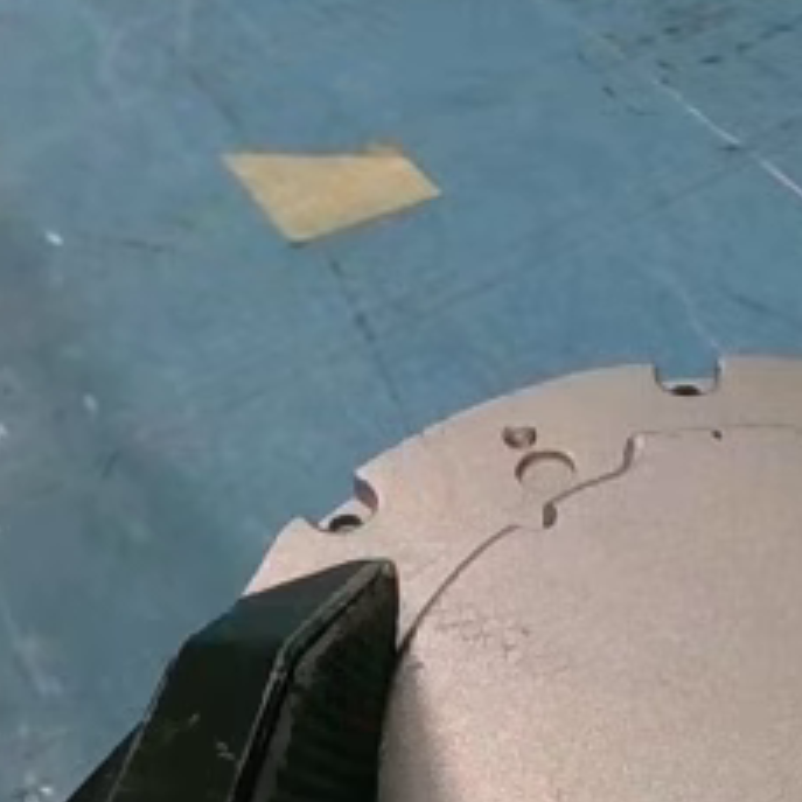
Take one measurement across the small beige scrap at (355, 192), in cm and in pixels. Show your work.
Physical size ~ 2.7 cm
Endpoints: (256, 200), (435, 187)
Apparent size = sqrt((435 - 256)**2 + (200 - 187)**2) = 179 px
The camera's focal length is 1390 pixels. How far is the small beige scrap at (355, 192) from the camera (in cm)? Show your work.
Distance from the camera = focal length * physical size / apparent size = 1390 * 2.7 / 179 = 21.0 cm
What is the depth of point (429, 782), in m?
0.090
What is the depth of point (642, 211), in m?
0.208
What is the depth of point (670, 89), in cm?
23.1
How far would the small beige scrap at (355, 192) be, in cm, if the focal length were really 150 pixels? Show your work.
Distance from the camera = focal length * physical size / apparent size = 150 * 2.7 / 179 = 2.3 cm
